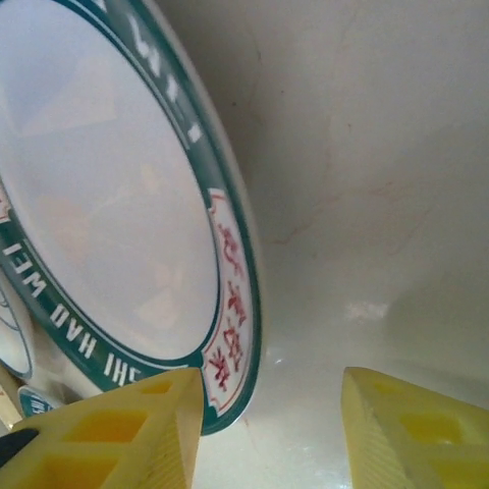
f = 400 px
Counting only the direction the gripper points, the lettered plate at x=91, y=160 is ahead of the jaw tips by 6.6 cm.
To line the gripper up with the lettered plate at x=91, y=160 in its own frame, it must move 3.6 cm up.
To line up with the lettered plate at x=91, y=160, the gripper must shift left.
